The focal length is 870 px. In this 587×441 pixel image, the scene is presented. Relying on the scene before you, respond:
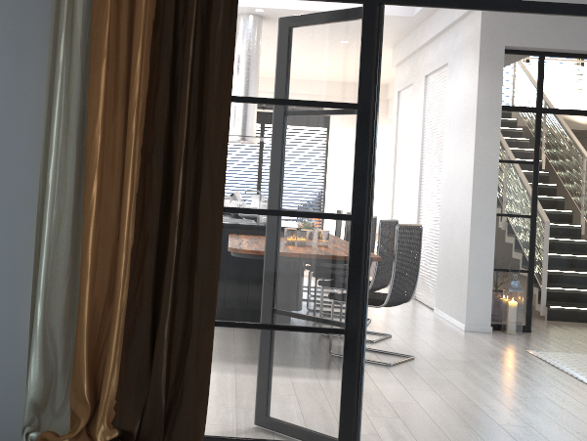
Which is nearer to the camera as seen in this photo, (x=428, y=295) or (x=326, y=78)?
(x=326, y=78)

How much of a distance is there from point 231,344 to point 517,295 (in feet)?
16.3

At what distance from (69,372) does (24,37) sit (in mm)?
1465

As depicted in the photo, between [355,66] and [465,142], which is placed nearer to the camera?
[355,66]

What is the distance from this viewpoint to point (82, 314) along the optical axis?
3.58 m

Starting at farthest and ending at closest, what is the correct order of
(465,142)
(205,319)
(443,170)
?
(443,170), (465,142), (205,319)

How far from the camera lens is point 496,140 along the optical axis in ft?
27.3

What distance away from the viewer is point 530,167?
855 cm

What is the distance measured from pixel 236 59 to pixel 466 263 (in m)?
4.96

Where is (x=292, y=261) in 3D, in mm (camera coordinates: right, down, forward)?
(-7, 187, 4023)

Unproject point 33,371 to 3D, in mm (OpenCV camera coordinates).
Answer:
(-1087, 630, 3603)

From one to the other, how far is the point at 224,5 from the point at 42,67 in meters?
0.85

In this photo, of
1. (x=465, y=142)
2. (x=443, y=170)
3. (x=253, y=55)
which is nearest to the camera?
(x=253, y=55)

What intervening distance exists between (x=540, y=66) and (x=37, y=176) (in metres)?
6.07

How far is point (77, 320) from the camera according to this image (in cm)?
360

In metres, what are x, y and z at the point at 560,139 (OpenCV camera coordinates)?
(3.58, -1.11, 11.97)

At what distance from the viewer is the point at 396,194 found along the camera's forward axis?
1218 centimetres

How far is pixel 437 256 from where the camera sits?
9688mm

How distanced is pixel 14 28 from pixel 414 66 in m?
8.12

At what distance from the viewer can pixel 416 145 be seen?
35.7ft

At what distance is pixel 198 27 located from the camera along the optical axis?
3644mm

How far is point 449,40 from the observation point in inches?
371
